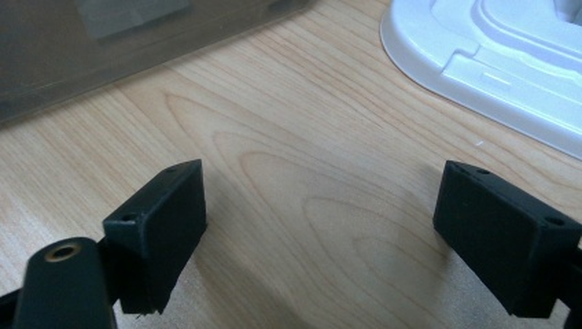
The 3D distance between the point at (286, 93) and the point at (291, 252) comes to 6.7 cm.
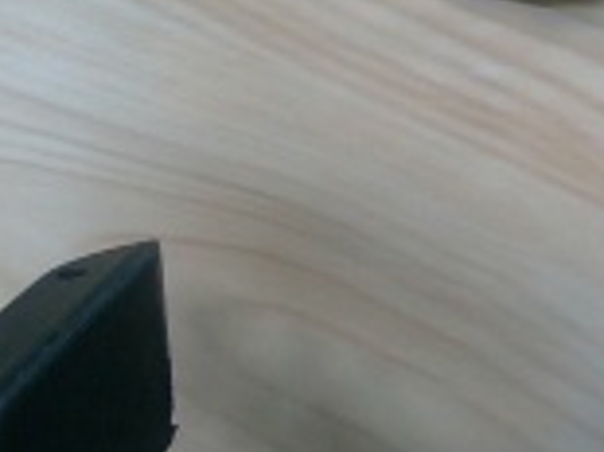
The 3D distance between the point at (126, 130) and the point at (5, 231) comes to 2.5 cm.
